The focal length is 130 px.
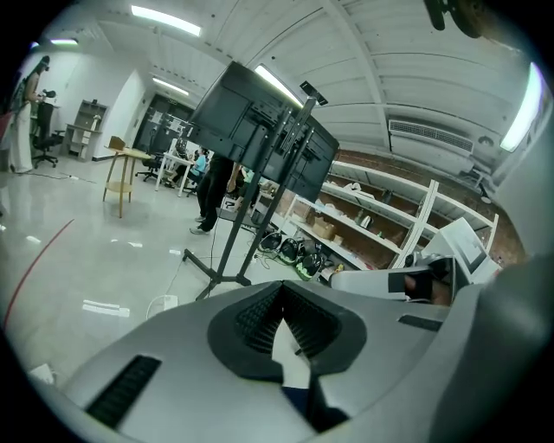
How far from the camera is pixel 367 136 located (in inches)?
84.18

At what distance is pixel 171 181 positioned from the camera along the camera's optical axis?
8.385 ft

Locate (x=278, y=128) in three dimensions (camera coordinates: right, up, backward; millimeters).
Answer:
(0, 586, -757)

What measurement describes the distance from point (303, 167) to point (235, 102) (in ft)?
2.358

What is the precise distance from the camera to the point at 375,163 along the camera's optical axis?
2.156m

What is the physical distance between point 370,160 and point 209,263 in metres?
3.241

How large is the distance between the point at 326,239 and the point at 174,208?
8.554ft

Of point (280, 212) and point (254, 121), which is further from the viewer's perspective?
point (280, 212)

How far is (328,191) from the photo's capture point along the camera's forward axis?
107.21 inches

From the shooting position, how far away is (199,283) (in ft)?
3.032

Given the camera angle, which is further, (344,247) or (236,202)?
(236,202)

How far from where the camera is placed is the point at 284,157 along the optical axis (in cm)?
93.6

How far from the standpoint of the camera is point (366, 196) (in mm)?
1619

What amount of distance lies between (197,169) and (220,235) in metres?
1.897

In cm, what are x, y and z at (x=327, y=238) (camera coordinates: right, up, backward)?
(80.7, -33.4, -205.2)

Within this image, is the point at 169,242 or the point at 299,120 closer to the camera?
the point at 299,120

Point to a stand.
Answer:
[232, 227]

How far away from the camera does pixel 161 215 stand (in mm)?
1481
